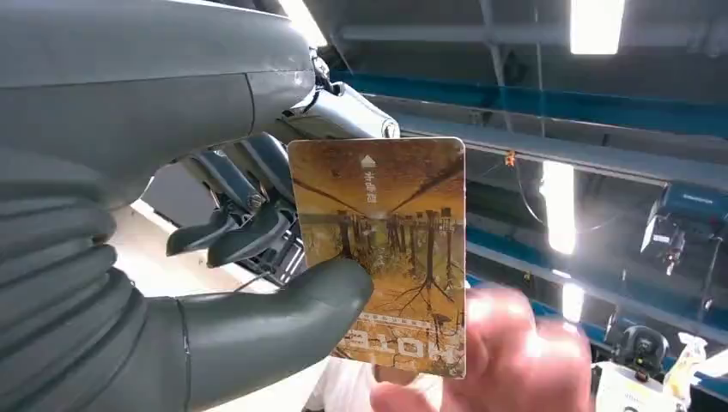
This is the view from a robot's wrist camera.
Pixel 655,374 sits 1.57 meters from the camera.
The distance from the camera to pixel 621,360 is 1.63 meters.
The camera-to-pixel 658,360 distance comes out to 1.61 meters.
